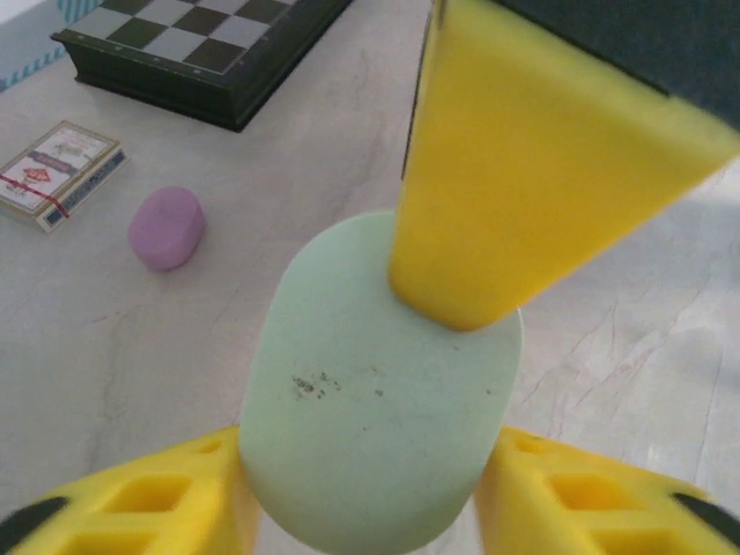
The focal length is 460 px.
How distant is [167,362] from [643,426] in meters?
0.287

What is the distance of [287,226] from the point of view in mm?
336

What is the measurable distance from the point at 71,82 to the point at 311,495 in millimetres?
494

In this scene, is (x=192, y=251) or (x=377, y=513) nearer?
(x=377, y=513)

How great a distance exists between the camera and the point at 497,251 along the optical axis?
0.059 m

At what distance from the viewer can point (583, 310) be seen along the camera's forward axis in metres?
0.303

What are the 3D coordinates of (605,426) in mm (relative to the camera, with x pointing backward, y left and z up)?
(-262, -141, -86)

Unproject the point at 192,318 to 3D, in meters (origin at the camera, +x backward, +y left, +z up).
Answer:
(-0.294, 0.111, -0.026)

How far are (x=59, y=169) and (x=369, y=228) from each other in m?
0.359

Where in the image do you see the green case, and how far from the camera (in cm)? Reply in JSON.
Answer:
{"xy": [370, 382], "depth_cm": 6.8}

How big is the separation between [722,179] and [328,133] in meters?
0.329

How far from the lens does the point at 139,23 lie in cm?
40.4

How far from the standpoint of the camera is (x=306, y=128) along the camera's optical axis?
39.3cm

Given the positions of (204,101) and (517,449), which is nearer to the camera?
(517,449)

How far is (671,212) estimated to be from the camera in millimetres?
351

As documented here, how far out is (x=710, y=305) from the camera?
0.307 m

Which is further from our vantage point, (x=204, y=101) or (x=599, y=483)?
(x=204, y=101)

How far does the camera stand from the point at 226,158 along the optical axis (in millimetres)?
372
